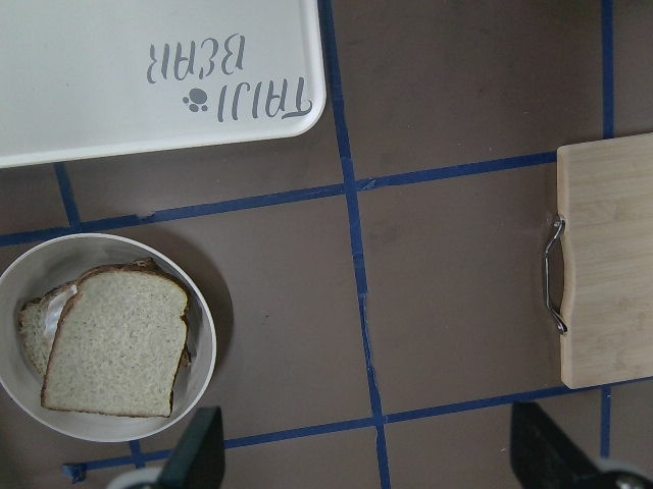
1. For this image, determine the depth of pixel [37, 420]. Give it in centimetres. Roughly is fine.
Looks like 47 cm.
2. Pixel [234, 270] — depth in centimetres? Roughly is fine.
44 cm.
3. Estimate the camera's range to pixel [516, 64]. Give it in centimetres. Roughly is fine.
Its depth is about 41 cm.
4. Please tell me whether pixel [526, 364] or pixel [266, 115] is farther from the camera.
Pixel [526, 364] is the more distant one.
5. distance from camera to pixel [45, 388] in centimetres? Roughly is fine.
I'd say 42 cm.
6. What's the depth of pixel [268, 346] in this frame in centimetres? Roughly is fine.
46 cm or so.
